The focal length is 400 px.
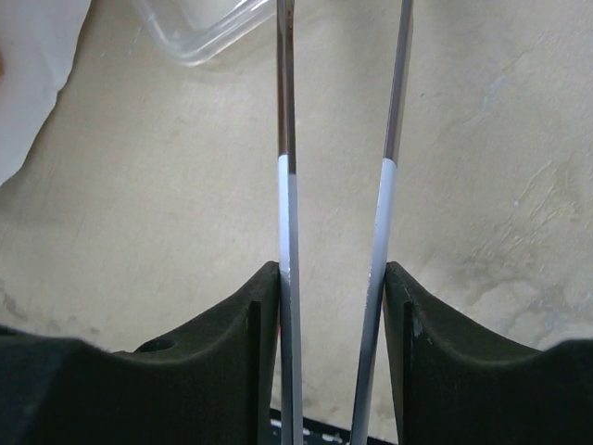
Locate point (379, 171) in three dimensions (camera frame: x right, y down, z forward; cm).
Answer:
(4.9, -3.0, 23.3)

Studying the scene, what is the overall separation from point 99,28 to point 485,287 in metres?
0.289

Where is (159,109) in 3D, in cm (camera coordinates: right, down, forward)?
(-8.7, -7.2, 26.5)

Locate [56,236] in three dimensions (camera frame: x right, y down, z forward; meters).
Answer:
(-0.173, 0.011, 0.306)

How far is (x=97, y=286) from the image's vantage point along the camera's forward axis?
1.000ft

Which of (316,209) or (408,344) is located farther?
(316,209)

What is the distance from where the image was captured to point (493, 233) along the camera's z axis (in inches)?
8.72

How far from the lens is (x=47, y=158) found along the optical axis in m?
0.295

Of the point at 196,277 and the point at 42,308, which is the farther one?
the point at 42,308

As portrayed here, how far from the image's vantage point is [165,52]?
0.257 metres

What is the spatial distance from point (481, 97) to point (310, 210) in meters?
0.117

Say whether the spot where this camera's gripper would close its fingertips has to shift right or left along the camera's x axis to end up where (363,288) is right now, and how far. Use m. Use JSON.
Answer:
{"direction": "right", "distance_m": 0.029}

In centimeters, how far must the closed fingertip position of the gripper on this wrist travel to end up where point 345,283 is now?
10.7

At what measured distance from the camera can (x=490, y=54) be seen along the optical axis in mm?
206

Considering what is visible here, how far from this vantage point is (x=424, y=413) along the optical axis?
7.3 centimetres

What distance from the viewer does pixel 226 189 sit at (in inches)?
10.34

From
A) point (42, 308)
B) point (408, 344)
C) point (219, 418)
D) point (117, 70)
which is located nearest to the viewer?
point (219, 418)

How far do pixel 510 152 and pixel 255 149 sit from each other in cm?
14.9

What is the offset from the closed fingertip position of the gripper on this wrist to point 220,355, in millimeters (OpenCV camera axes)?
(-27, 5, -80)

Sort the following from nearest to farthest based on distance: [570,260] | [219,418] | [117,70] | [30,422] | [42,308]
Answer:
[30,422]
[219,418]
[570,260]
[117,70]
[42,308]

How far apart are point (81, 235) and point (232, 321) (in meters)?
0.251

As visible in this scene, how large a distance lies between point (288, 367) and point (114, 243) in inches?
8.05

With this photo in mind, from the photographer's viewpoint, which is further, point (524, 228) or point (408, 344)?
point (524, 228)

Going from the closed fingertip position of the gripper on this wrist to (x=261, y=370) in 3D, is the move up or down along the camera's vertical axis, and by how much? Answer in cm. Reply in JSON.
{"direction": "down", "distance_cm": 1.9}

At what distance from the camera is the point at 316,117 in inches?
9.38

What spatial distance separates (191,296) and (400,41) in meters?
0.210

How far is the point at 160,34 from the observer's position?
0.256 metres
